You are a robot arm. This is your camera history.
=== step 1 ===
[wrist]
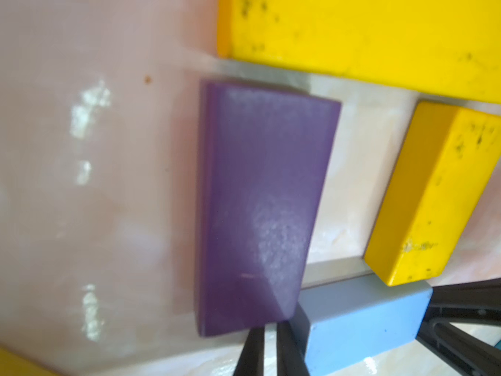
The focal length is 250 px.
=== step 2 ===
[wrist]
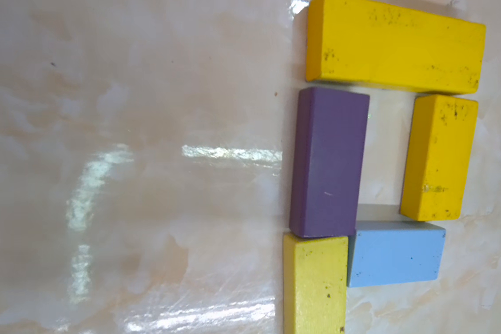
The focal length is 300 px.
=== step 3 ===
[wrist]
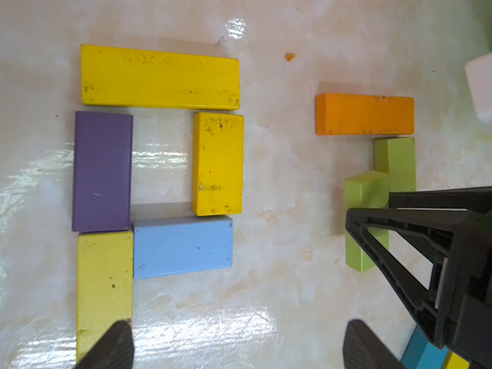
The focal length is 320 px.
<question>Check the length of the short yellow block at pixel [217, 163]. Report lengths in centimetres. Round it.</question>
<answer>Roughly 6 cm.</answer>
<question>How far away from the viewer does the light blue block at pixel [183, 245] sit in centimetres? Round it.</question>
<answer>Roughly 19 cm.</answer>
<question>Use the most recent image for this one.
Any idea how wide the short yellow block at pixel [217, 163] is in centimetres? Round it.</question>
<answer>Roughly 3 cm.</answer>
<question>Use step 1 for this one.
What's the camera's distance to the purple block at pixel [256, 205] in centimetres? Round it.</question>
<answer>Roughly 5 cm.</answer>
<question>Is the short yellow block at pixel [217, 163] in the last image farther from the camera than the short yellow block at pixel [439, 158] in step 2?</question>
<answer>Yes.</answer>
